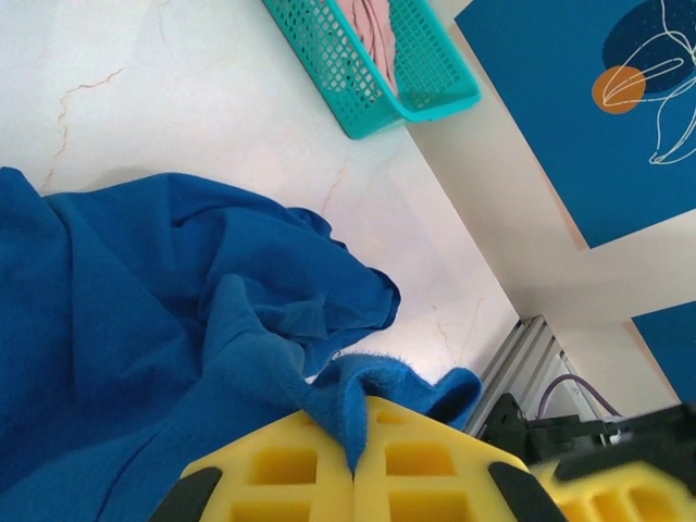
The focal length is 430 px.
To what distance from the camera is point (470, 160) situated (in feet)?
2.369

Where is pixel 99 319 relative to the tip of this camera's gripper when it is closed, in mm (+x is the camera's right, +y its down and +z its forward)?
(-151, 0, 161)

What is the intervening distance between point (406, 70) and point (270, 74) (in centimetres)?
27.2

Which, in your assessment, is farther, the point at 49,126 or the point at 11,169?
the point at 49,126

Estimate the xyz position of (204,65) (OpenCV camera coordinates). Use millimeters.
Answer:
(-158, -214, 468)

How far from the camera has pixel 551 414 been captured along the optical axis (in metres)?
0.641

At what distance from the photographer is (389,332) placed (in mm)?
492

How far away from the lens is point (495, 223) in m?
0.734

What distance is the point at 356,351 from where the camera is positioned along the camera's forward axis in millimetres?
450

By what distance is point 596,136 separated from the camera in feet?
1.978

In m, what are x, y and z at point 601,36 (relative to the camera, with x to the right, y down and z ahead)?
(0.337, -0.298, 0.563)

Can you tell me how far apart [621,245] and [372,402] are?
678 millimetres

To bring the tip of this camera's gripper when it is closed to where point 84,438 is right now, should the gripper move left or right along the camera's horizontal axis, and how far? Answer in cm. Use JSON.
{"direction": "left", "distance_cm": 15.2}

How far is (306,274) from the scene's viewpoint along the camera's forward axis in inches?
15.84

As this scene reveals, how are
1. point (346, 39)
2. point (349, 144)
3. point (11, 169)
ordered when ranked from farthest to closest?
1. point (349, 144)
2. point (346, 39)
3. point (11, 169)

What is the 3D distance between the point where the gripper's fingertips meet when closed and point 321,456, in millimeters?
26

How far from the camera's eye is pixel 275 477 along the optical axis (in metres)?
0.070

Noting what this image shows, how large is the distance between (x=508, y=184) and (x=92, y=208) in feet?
1.967

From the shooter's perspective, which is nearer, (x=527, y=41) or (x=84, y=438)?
(x=84, y=438)

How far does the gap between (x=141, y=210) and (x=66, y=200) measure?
0.048 meters

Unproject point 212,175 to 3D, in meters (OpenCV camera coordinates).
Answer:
(-0.134, -0.083, 0.421)

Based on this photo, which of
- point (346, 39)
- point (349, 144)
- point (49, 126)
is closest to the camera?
point (49, 126)

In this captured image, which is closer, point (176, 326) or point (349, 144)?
point (176, 326)

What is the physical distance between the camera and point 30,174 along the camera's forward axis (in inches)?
12.49

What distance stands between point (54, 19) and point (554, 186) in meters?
0.651

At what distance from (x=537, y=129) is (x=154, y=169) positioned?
1.781 ft

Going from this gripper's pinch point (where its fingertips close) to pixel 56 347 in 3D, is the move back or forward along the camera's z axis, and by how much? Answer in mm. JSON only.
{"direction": "forward", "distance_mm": 147}
